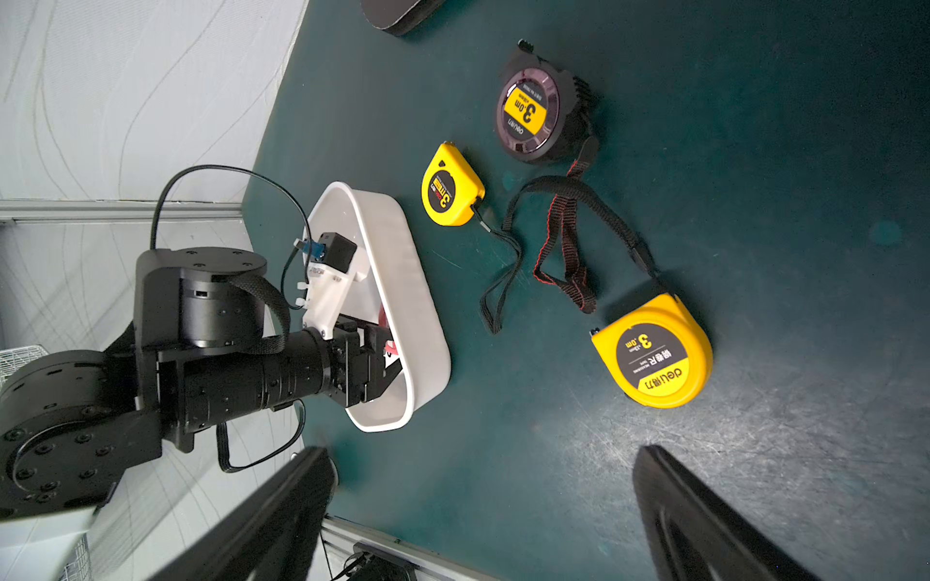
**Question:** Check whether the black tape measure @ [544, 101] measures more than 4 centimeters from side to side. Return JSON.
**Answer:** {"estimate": true}

